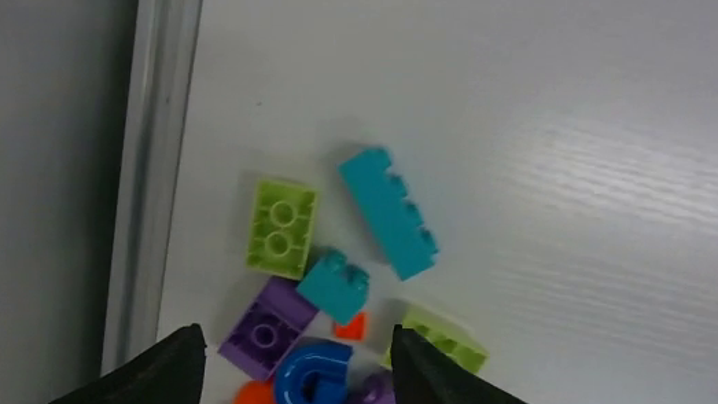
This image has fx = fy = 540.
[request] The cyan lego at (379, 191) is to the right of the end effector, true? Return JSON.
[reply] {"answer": true}
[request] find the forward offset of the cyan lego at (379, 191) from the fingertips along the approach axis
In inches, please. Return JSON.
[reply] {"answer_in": 4.3}
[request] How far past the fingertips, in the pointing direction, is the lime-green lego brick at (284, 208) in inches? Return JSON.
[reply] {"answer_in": 4.6}
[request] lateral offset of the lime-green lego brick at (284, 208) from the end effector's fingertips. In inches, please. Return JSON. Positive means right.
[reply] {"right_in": -0.4}
